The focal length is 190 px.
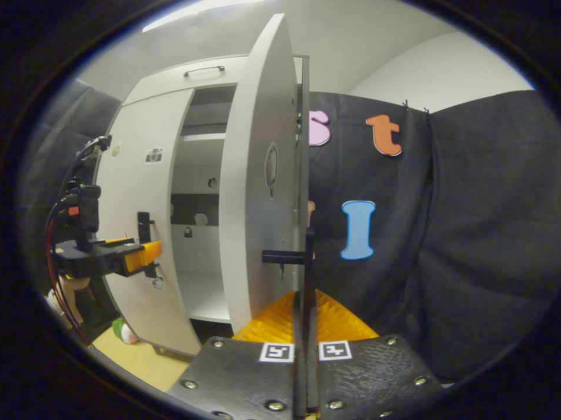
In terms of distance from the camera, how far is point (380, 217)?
2.050ft

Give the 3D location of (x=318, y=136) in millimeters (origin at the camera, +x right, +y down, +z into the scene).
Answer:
(137, -319, 650)

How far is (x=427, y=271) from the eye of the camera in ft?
1.818

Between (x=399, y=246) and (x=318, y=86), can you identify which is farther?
(x=318, y=86)

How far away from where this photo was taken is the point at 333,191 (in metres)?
0.642

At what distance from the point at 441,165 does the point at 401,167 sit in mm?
223

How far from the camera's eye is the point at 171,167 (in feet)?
0.838

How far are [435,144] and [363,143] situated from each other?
0.414 m

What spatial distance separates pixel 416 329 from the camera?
1.670ft

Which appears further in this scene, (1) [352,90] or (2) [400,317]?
(1) [352,90]

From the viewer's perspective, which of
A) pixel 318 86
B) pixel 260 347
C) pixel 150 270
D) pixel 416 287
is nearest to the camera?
pixel 260 347

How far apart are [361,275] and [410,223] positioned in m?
0.311

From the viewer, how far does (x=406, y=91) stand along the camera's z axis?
0.931m

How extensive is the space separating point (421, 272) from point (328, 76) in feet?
7.214

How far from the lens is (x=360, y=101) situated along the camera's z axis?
658mm

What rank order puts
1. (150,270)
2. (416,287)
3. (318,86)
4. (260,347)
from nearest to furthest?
1. (260,347)
2. (150,270)
3. (416,287)
4. (318,86)

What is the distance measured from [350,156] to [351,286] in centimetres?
57.5

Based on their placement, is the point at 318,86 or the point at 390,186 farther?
the point at 318,86

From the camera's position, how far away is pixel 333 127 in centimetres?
65.1

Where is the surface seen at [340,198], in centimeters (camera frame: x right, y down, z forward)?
(21.3, -5.0, 63.9)

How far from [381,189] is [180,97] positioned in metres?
0.703

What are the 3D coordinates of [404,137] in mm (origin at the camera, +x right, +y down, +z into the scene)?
(540, -378, 636)

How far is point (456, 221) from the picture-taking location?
47.7 cm
